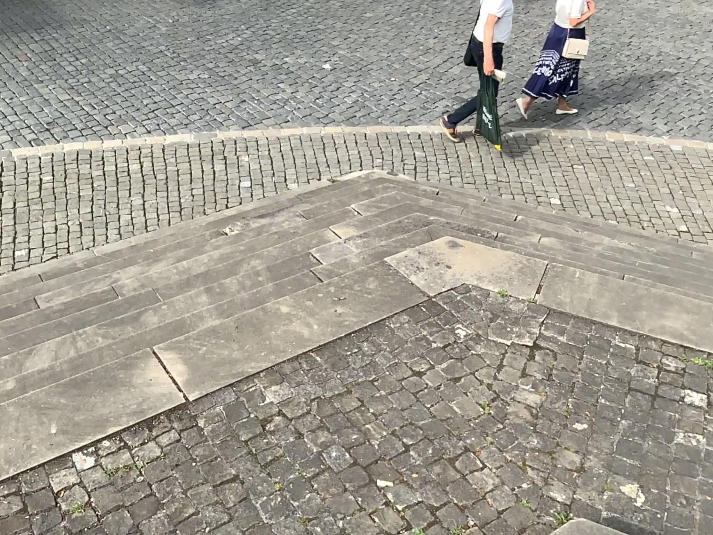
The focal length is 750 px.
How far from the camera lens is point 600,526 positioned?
237 cm

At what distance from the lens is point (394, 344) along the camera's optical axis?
122 inches

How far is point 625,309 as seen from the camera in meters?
3.30

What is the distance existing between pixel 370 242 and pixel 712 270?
189cm

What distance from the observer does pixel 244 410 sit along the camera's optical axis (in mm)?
2755

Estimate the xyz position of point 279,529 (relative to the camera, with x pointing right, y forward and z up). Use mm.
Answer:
(-239, 2342, -809)

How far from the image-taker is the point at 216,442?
2.63 m

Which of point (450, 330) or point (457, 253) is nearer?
point (450, 330)

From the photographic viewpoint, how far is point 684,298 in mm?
3484

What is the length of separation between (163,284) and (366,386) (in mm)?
1702

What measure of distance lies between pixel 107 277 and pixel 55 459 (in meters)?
2.28

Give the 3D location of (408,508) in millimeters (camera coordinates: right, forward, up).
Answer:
(165, 2434, -767)

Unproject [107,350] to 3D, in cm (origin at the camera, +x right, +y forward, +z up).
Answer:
(-107, 321, -36)

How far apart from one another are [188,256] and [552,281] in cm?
230

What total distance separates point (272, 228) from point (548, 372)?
2.46 metres

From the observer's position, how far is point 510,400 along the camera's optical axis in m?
2.85

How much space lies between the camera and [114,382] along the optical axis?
2.87m

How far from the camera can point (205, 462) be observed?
2550mm

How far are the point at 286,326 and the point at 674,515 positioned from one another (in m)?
1.56
